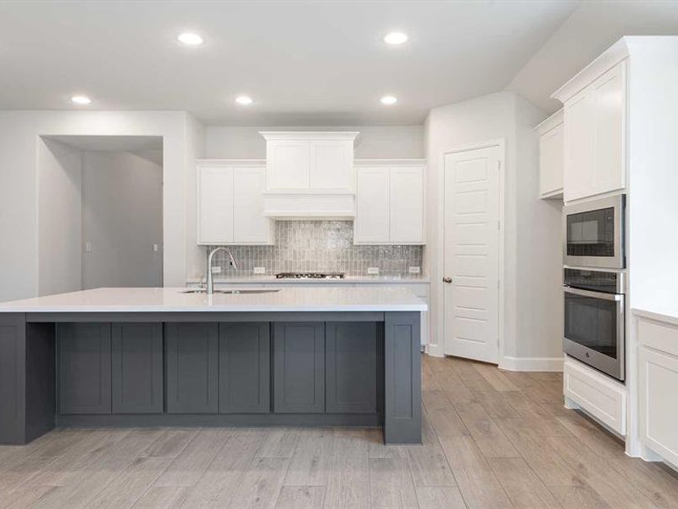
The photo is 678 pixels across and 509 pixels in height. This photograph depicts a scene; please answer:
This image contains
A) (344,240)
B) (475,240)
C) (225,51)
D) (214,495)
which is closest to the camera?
(214,495)

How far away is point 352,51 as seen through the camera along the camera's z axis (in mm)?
3748

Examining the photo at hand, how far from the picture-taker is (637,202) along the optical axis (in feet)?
8.42

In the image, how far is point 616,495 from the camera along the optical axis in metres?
2.20

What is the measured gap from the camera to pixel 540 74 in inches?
156

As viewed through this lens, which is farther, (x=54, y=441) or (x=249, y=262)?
(x=249, y=262)

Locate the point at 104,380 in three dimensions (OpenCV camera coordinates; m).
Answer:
(-1.54, 0.83, 3.16)

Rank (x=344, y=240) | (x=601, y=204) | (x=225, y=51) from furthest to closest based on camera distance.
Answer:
(x=344, y=240) > (x=225, y=51) > (x=601, y=204)

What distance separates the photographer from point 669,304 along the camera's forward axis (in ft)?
8.40

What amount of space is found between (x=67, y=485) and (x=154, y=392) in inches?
31.5

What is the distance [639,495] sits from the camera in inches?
86.7

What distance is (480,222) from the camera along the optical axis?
4.77 m

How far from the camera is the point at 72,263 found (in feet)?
19.7

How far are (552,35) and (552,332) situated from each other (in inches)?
105

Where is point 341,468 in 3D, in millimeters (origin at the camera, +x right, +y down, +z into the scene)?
(19, 1148, 2519)

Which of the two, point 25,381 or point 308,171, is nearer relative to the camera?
point 25,381

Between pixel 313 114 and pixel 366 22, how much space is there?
2.22 metres

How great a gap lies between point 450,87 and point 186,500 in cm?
406

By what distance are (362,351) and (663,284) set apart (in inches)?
71.2

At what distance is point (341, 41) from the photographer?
11.7 feet

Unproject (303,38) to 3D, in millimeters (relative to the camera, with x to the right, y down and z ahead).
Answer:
(-260, -1618, 3531)

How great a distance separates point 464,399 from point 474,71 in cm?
282

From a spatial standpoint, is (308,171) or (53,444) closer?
(53,444)
